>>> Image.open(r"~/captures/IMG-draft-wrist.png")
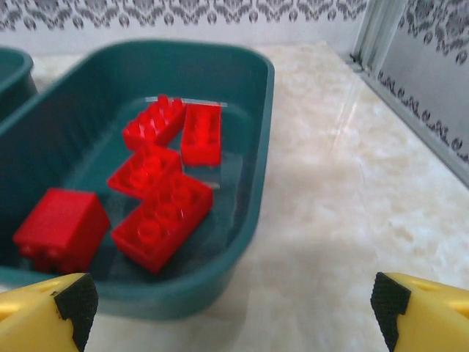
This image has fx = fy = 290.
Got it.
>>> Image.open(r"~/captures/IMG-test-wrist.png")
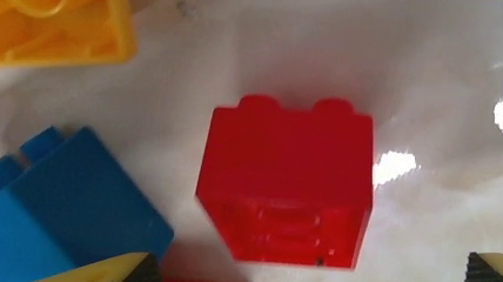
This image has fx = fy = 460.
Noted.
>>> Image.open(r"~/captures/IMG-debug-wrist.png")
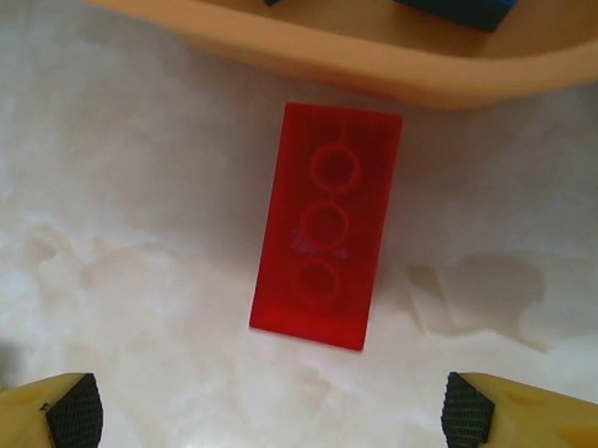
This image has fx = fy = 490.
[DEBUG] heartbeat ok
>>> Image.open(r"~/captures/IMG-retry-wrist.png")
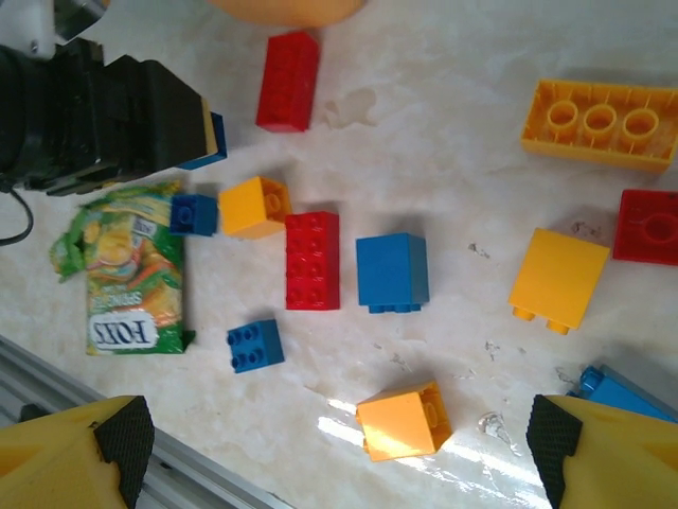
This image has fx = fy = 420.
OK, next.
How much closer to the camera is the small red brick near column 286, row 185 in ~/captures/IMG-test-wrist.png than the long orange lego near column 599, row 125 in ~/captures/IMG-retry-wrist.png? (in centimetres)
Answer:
11.4 cm
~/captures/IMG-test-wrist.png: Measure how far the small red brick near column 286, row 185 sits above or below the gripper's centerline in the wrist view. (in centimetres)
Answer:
up by 2.3 cm
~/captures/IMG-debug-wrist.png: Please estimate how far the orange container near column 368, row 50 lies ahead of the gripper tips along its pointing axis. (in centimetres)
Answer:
2.3 cm
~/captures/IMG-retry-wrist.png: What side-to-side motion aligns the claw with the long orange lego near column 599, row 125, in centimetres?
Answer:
right by 12.4 cm
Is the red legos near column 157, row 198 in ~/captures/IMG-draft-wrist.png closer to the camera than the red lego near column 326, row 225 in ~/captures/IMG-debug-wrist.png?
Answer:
nope
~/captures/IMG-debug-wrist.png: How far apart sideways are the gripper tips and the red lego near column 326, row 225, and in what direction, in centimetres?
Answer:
right by 1.5 cm
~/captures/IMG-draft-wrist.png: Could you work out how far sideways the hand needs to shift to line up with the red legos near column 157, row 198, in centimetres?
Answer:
left by 5.2 cm
